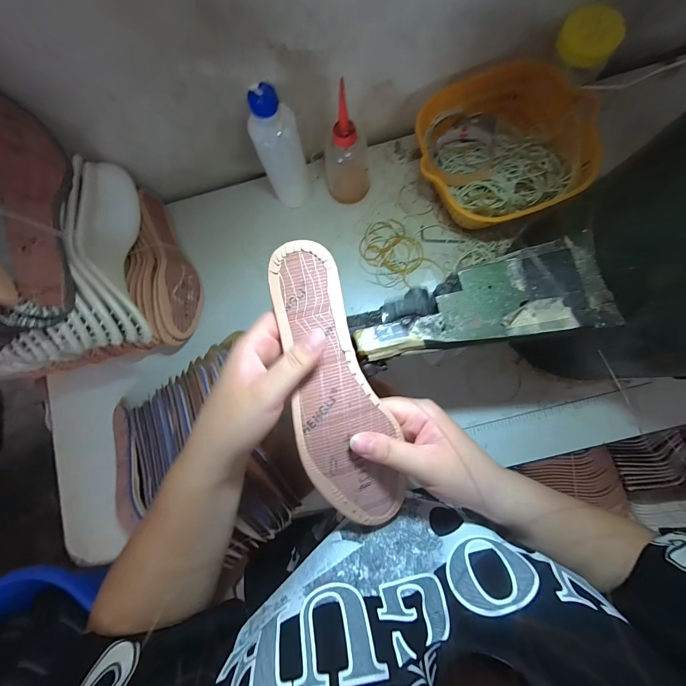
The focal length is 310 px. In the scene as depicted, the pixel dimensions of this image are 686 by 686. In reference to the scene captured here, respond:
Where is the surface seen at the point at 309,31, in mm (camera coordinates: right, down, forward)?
(-36, -332, 326)

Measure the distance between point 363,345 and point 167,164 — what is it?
1.310ft

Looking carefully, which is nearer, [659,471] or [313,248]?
[313,248]

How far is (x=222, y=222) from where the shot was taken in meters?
0.503

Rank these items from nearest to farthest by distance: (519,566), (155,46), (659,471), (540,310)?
(519,566)
(540,310)
(155,46)
(659,471)

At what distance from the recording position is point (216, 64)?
335 mm

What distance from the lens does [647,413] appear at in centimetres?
41.3

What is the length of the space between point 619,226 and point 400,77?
33.6cm

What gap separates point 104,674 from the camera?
224 millimetres

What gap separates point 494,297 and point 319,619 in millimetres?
279

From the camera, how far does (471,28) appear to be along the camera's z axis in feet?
1.233

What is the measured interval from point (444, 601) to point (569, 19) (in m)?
0.615

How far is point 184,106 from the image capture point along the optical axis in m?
0.367

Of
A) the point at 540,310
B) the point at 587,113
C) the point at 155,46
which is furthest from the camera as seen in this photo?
the point at 587,113

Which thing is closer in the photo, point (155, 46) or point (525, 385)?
point (155, 46)

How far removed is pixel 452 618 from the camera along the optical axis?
20.1 centimetres

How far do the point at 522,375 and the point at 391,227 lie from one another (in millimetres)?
288

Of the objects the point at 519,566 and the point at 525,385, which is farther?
the point at 525,385

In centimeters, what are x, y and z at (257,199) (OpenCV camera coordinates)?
(-14.0, -23.4, 50.0)

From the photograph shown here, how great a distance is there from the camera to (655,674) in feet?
0.651

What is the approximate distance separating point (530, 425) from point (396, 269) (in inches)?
11.41

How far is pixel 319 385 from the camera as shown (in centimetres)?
23.6

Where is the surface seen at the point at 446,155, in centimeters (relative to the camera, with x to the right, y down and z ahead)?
(14.3, -26.0, 42.6)
